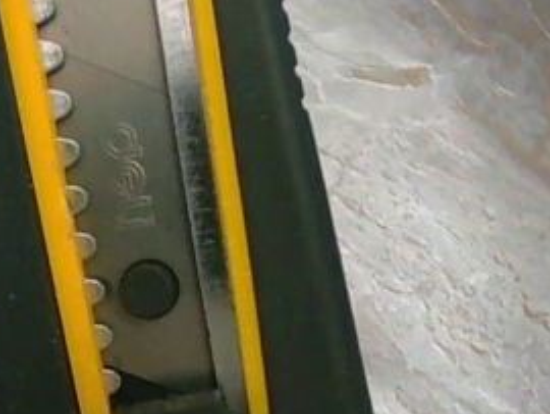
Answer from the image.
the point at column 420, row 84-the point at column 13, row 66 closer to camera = point at column 13, row 66
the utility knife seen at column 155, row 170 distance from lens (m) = 0.074
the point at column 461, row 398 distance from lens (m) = 0.264
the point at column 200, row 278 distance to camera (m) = 0.075
